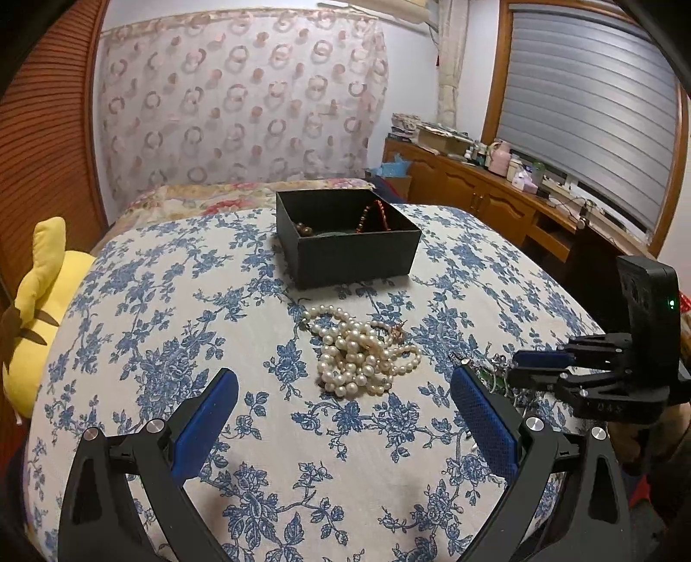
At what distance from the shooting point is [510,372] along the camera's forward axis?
0.179 metres

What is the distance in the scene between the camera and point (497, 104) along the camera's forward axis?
1.386 metres

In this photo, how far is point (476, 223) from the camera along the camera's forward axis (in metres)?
0.479

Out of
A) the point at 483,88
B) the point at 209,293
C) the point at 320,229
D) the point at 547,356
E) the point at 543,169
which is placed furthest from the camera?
the point at 483,88

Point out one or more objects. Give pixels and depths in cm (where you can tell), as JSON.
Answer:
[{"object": "bed", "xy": [143, 311], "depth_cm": 20.1}, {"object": "black box", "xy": [346, 247], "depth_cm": 23.8}, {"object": "pearl necklace", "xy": [359, 355]}, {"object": "patterned curtain", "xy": [242, 100], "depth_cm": 146.4}]

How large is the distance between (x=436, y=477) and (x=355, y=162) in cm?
234.7

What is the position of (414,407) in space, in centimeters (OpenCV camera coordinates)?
(4.9, 8.0, 17.1)

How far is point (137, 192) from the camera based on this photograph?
4.944ft

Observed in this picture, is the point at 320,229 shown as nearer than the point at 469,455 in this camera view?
No

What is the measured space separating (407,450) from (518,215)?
145.5cm

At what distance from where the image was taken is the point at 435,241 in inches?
14.90

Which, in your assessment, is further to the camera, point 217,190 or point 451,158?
point 451,158

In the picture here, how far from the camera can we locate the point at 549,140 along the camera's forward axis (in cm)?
116.0

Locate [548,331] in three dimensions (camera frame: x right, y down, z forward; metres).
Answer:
(0.244, 0.045, 0.249)

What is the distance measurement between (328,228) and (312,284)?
0.127 metres

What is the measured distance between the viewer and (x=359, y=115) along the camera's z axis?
1842 millimetres

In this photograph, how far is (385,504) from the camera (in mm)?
116

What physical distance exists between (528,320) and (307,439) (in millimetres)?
272
